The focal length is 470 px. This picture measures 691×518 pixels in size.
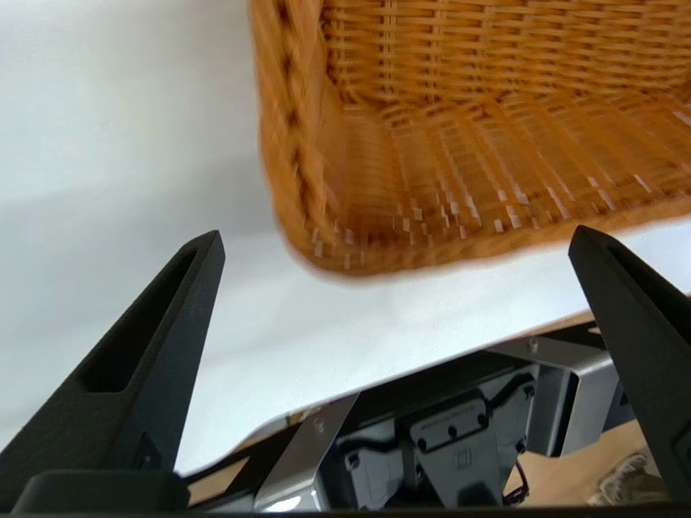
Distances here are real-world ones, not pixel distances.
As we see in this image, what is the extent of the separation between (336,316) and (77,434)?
218 mm

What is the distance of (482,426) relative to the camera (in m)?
0.409

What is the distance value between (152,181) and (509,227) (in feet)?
0.511

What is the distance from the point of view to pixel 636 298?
0.306ft

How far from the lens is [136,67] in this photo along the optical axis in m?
0.189

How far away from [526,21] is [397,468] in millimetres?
367

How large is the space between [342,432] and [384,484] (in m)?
0.072

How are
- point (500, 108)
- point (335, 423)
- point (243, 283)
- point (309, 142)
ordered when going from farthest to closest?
point (335, 423)
point (243, 283)
point (500, 108)
point (309, 142)

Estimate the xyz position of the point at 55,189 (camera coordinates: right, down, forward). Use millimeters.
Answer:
(-123, -29, 203)

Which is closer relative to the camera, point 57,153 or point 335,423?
point 57,153

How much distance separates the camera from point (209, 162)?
0.710 ft

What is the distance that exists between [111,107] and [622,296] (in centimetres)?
19.6

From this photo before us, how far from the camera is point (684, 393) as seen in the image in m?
0.078

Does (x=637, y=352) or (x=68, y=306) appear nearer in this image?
(x=637, y=352)

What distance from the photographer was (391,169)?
0.625ft

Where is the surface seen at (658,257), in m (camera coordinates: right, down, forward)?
(0.247, -0.001, 0.352)

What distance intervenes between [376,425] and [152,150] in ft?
0.966

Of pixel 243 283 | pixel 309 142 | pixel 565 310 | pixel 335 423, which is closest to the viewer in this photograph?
pixel 309 142

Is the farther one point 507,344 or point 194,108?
point 507,344

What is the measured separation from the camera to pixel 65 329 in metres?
0.236

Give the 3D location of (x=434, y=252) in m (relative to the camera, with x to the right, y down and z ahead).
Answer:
(0.032, -0.002, 0.164)

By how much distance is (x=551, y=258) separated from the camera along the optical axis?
312 millimetres

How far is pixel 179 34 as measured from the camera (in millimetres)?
188
